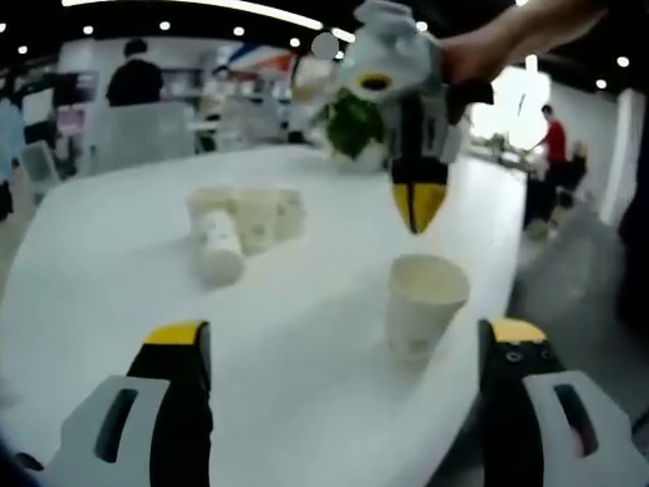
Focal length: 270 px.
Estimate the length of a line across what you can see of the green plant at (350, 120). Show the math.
Physical size ≈ 19.3 cm
Endpoints: (335, 97), (367, 145)
Size in pixels = √((367 - 335)² + (145 - 97)²) = 58 px
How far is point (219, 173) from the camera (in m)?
0.79
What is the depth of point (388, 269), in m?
0.37
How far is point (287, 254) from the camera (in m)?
0.39
